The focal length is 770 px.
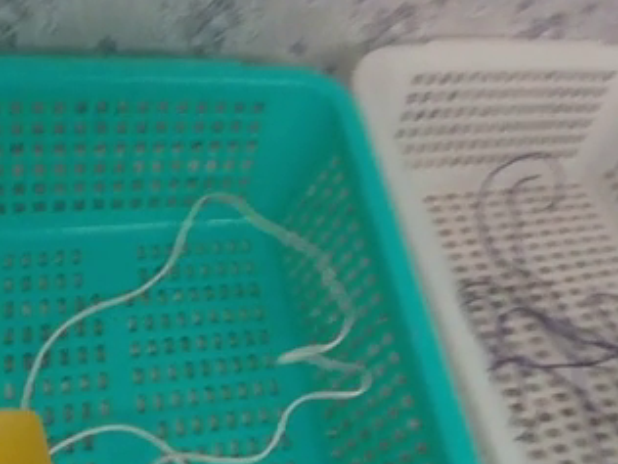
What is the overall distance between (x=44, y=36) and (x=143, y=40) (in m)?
0.05

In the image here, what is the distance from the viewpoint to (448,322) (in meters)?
0.36

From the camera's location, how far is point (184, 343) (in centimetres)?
43.8

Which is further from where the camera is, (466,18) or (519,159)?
(519,159)

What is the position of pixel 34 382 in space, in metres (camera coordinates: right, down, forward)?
(-0.139, 0.076, 0.403)

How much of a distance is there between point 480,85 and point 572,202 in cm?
13.3

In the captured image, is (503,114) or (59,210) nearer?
(59,210)

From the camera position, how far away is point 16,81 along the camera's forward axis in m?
0.38

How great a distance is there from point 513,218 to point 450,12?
156 mm

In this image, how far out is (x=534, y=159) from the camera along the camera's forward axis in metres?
0.57

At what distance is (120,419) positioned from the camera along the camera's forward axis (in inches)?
15.87

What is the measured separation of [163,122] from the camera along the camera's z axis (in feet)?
1.38

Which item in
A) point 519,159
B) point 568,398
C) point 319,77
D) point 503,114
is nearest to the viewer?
point 319,77

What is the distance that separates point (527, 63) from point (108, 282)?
0.977 feet

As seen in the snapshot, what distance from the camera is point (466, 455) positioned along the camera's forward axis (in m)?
0.33

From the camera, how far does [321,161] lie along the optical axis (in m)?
0.43

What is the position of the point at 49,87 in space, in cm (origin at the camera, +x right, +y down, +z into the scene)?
(-13.0, -7.3, 38.6)

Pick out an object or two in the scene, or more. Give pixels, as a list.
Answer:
- pale cable [323, 349]
- dark cable [568, 341]
